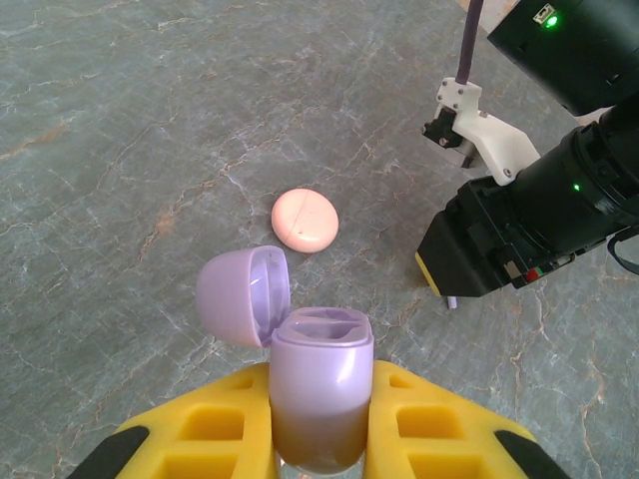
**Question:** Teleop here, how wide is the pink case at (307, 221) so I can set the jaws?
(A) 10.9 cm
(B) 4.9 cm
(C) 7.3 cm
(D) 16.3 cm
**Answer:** B

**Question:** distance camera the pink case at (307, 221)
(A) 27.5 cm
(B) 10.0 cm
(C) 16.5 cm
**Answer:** A

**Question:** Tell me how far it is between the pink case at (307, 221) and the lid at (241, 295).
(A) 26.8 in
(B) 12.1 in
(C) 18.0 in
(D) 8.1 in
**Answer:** D

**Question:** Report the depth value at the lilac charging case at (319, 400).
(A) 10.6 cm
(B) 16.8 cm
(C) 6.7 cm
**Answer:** C

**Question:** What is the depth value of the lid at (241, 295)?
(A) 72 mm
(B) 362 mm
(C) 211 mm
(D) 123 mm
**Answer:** A

